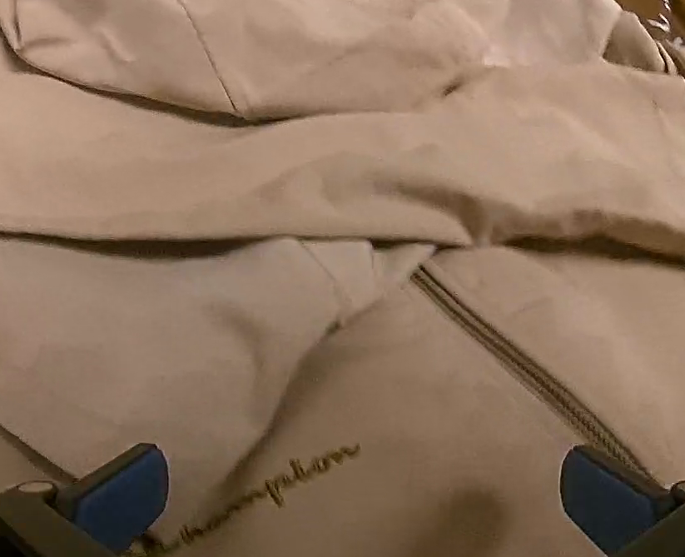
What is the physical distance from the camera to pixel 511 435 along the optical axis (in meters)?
0.187

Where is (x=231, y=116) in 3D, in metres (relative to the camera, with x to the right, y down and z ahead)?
(-0.056, -0.082, 0.305)

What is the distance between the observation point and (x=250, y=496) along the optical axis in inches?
6.79

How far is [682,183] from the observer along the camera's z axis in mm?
289

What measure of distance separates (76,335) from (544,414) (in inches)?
6.45

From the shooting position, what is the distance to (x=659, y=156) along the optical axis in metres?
0.304

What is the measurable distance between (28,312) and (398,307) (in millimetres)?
141

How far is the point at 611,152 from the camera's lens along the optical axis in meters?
0.312

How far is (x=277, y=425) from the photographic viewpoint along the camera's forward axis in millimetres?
191

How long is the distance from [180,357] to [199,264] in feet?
0.158

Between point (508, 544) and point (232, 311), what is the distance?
12.4cm

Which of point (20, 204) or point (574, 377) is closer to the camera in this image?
point (574, 377)

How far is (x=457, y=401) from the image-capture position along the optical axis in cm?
19.8

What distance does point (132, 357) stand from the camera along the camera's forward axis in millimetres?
204

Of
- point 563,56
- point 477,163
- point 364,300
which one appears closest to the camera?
point 364,300

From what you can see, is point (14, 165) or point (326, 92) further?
point (326, 92)

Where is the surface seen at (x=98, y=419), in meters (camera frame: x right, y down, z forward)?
(-0.076, 0.043, 0.180)

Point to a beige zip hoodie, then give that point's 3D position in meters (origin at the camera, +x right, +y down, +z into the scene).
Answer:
(226, 191), at (-0.051, -0.039, 0.271)
